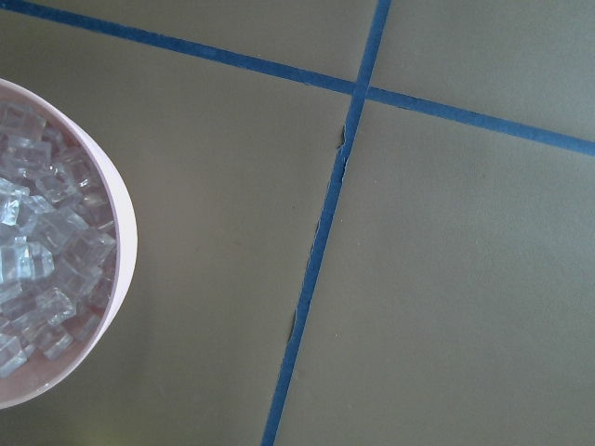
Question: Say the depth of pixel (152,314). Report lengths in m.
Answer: 0.348 m

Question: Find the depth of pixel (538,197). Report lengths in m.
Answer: 0.332 m

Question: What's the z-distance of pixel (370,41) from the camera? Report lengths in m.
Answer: 0.330 m

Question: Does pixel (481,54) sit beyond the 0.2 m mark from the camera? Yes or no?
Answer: yes

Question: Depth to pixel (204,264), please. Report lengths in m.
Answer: 0.344 m

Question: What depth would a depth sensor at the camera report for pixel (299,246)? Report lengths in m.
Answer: 0.341 m

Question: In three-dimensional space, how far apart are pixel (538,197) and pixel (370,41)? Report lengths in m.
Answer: 0.177 m

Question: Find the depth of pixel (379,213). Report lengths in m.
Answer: 0.337 m

